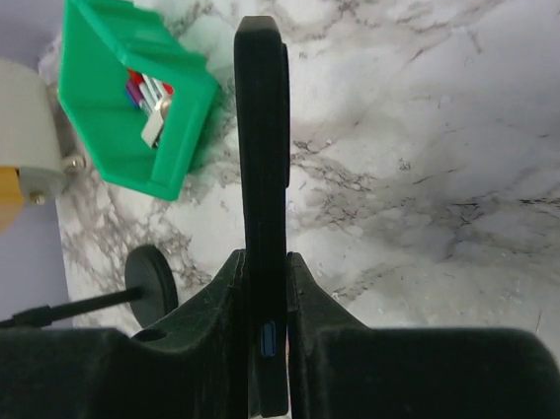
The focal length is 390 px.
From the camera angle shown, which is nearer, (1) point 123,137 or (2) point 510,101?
(2) point 510,101

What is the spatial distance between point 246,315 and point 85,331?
0.078 m

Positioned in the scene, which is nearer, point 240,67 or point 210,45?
point 240,67

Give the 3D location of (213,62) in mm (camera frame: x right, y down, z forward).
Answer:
(-57, -127, 334)

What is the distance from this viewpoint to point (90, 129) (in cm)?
38.1

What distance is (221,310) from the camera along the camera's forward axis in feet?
0.283

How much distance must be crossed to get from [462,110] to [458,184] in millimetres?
37

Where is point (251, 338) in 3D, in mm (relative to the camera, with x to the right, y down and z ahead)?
(-9, 39, 118)

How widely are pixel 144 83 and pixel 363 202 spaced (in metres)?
0.291

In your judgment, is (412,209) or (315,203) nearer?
(412,209)

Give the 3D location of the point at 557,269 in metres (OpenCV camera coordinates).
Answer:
(0.125, 0.027, 0.171)

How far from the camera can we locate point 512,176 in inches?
7.06

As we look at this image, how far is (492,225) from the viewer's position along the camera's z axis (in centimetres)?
18.9

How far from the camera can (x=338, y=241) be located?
10.30 inches

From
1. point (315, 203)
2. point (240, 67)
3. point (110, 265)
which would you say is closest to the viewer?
point (240, 67)

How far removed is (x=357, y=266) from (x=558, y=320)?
0.367 feet

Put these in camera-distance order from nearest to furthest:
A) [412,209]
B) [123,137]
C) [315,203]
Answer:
[412,209], [315,203], [123,137]

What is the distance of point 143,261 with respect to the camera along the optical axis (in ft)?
1.504

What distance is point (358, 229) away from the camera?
24.8cm

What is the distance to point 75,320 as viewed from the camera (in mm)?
794

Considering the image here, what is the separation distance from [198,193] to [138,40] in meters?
0.145

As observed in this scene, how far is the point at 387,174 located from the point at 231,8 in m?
0.192

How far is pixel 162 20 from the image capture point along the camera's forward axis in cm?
38.4
